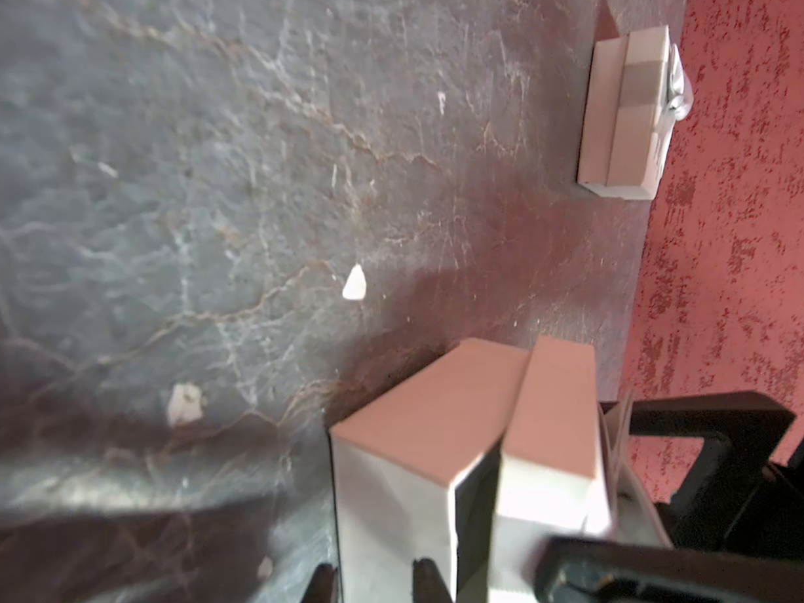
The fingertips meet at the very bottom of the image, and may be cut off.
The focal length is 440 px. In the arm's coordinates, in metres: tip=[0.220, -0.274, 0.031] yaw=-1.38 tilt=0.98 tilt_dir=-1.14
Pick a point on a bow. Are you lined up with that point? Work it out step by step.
Bow: at (681, 103)
Where the gripper would land if lowered straight down: (303, 542)
Gap right in the picture ≈ 0.263 m
Gap up in the picture ≈ 0.125 m
Picture right, in the arm's axes = (cos(yaw), sin(yaw)) = (cos(-1.38), sin(-1.38)) = (0.190, -0.982)
Picture up, in the arm's axes = (-sin(yaw), cos(yaw)) = (0.982, 0.190)
Move = gap right · picture right + gap up · picture up = 0.263 · (0.190, -0.982) + 0.125 · (0.982, 0.190) = (0.173, -0.235) m
New position = tip + move = (0.220, -0.274) + (0.173, -0.235) = (0.393, -0.509) m
Length of the move = √(0.173² + (-0.235)²) = 0.292 m
Lined up (within 0.02 m)? 0.292 ≥ 0.02, so no
